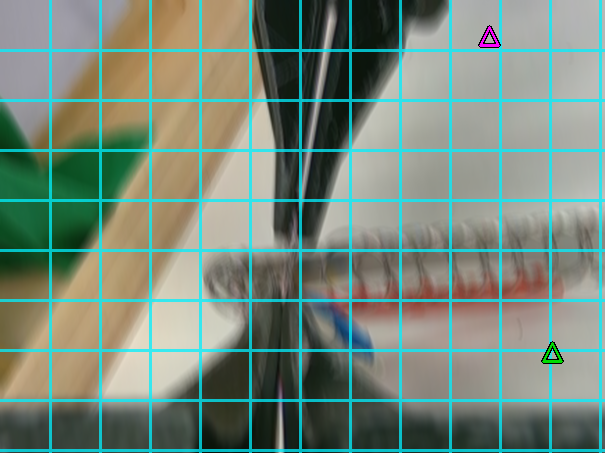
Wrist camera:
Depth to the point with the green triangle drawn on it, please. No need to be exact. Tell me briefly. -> About 21 centimeters.
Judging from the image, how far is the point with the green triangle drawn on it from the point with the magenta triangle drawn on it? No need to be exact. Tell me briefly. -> Around 21 centimeters, point to point.
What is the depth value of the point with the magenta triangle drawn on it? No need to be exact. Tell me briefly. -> Roughly 33 centimeters from the viewpoint.
